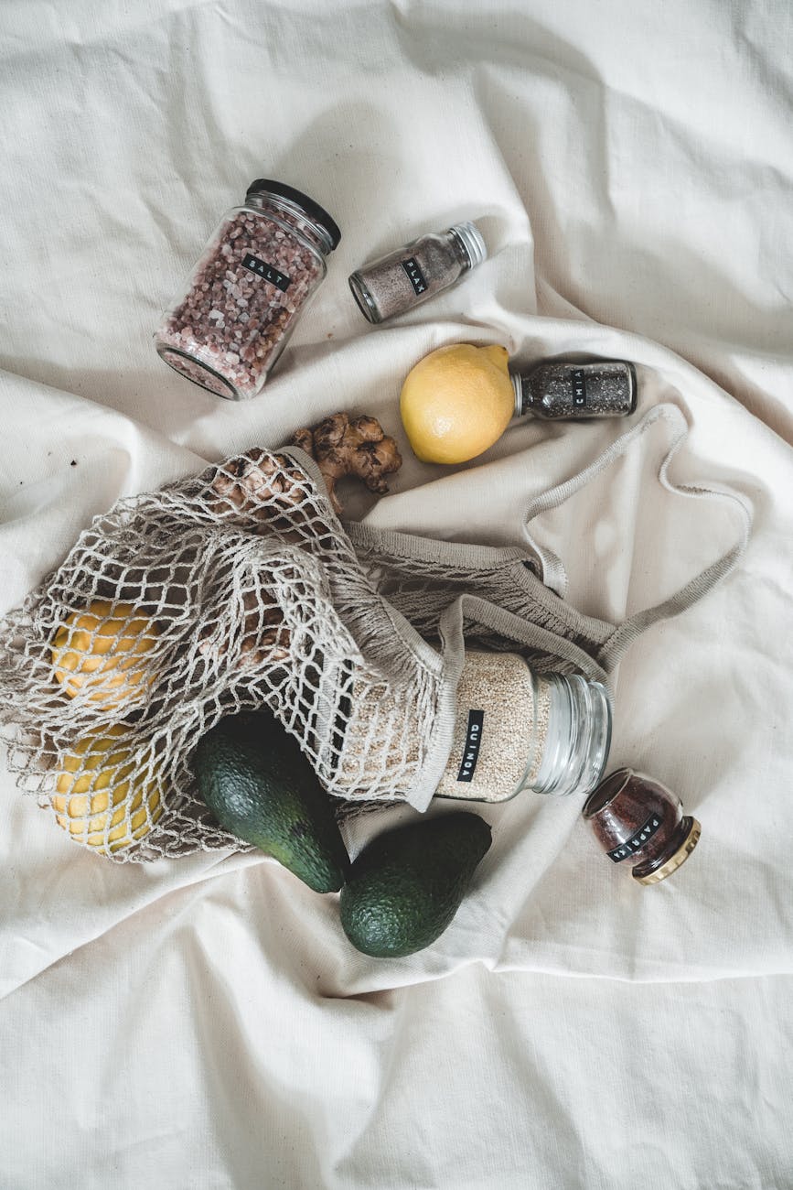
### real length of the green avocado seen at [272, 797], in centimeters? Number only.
11.1

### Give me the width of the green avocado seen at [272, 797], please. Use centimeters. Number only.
5.7

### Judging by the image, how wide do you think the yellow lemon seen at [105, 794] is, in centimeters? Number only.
6.5

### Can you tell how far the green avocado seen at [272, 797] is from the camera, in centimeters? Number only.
63.0

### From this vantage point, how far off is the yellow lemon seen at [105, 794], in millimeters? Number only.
647

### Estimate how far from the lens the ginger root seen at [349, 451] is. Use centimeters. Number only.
69.8

